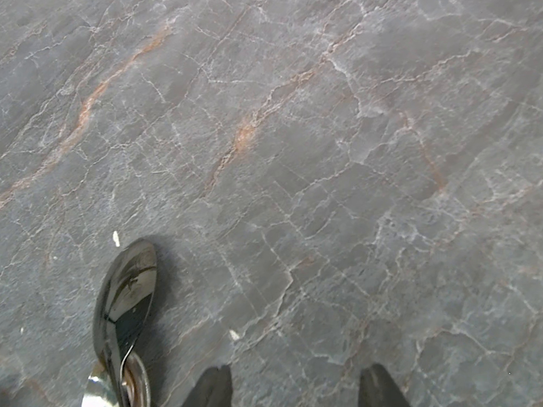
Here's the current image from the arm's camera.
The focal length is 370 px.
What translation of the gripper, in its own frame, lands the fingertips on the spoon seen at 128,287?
3.2 inches left; 1.4 inches down; 2.8 inches forward
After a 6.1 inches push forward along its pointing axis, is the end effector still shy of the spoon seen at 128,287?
Nope
